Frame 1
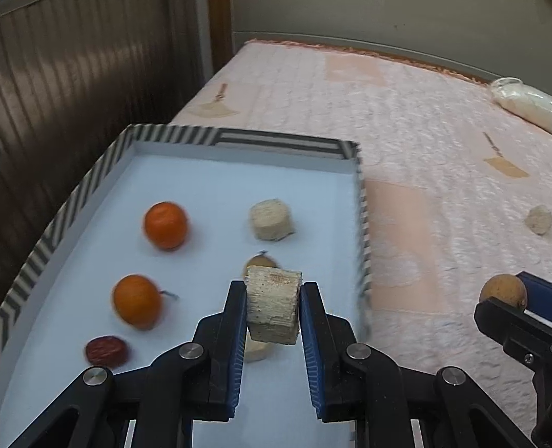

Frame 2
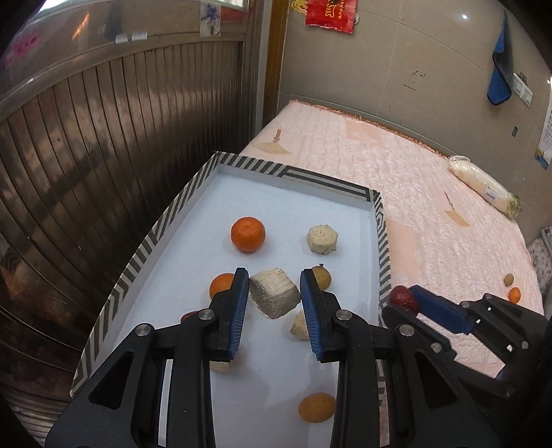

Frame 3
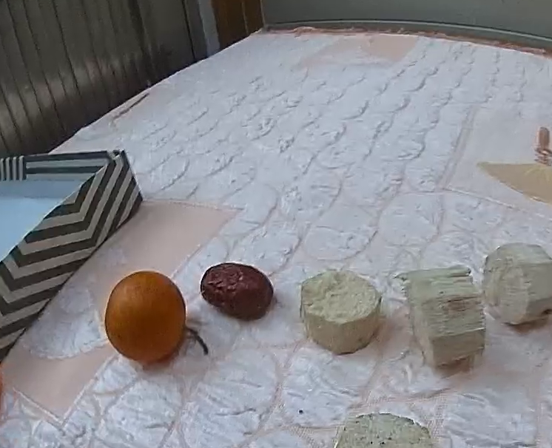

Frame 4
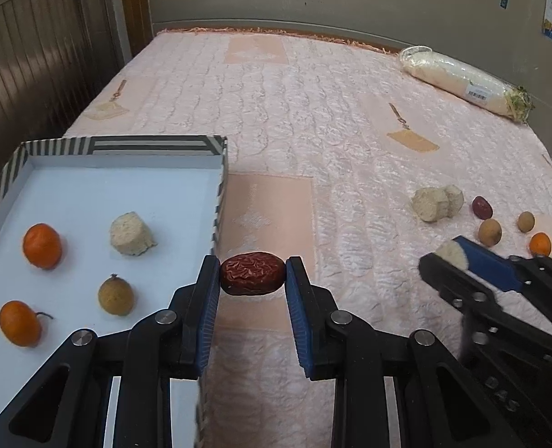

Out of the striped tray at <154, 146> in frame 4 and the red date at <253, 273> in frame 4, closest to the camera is the red date.
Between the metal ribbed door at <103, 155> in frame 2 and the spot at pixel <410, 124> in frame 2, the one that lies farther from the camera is the spot at pixel <410, 124> in frame 2.
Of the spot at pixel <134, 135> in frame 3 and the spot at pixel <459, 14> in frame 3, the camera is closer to the spot at pixel <134, 135> in frame 3.
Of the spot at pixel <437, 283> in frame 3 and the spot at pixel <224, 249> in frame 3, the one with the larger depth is the spot at pixel <224, 249> in frame 3.
